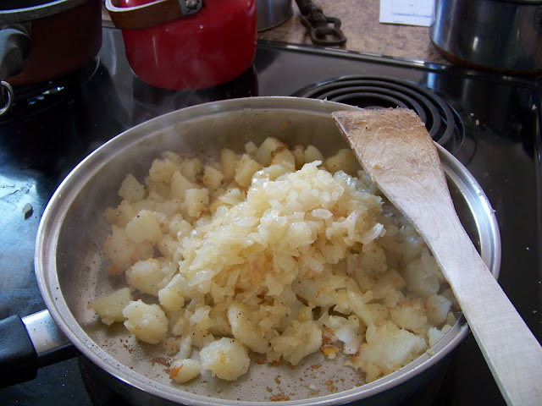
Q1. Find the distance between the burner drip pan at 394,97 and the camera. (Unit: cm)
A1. Approximately 58.0 centimetres

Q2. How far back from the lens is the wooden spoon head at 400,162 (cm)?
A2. Approximately 45.0 centimetres

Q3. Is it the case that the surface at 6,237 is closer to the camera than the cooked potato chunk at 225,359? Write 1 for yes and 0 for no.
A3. 0

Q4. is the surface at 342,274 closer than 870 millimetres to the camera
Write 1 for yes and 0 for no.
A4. 1

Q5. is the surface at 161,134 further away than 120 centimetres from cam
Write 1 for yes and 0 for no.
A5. 0

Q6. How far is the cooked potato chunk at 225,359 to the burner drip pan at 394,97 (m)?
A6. Approximately 0.267 metres

